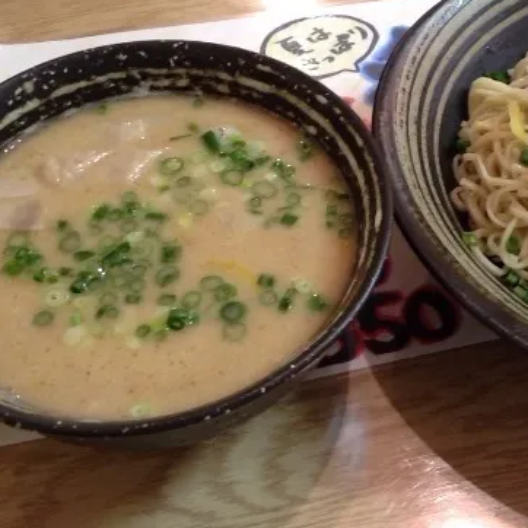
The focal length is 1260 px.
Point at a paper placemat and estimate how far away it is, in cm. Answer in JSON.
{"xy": [353, 80], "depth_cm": 54.5}
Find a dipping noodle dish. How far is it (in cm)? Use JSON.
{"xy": [146, 255], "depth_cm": 42.3}
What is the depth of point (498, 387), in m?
0.443
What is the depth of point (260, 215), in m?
0.436
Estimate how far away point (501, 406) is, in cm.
43.8
